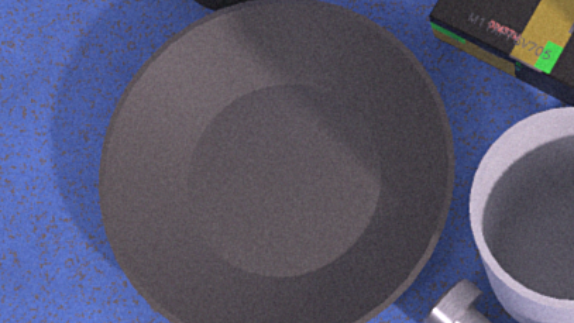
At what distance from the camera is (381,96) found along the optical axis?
0.549 metres

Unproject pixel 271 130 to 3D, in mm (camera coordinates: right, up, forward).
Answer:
(-7, 14, 563)

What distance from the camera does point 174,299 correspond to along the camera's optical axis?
21.13 inches

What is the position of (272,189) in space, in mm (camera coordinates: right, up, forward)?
(-6, -13, 556)

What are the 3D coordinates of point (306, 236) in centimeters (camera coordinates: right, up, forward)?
(0.9, -3.4, 54.8)

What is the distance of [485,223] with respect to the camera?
0.470m

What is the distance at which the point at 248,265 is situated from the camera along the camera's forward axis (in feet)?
1.805

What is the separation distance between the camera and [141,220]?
554 millimetres

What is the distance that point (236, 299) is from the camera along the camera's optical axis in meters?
0.540

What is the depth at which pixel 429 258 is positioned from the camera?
537 millimetres

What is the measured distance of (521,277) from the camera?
522 mm

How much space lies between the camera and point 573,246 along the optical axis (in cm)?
52.0
